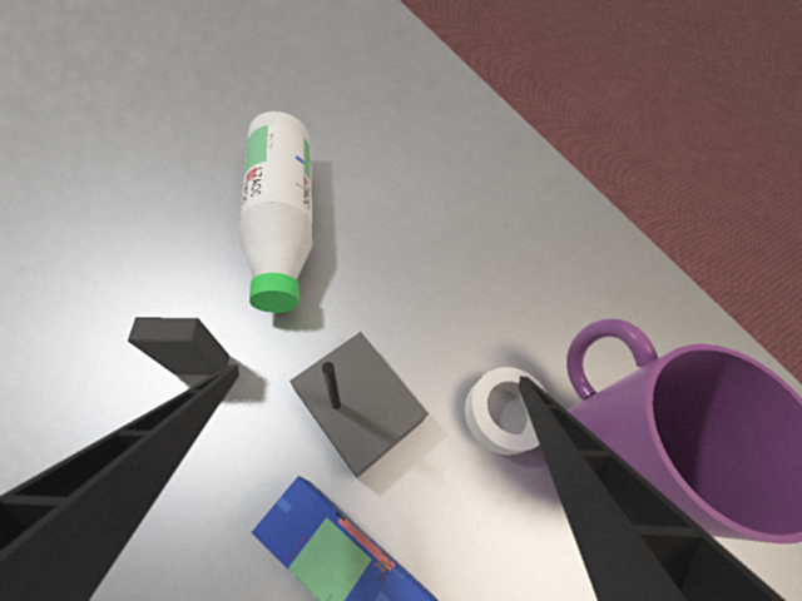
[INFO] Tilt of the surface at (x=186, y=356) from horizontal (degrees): 90
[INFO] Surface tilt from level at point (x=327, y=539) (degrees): 0
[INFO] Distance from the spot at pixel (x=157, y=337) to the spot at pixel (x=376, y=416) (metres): 0.122
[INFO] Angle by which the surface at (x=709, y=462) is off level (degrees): 88
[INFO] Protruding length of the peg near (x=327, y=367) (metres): 0.066
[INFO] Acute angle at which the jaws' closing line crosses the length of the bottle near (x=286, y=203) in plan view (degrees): 81
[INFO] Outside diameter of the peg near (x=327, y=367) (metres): 0.005
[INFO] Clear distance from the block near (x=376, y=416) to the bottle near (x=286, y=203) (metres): 0.041
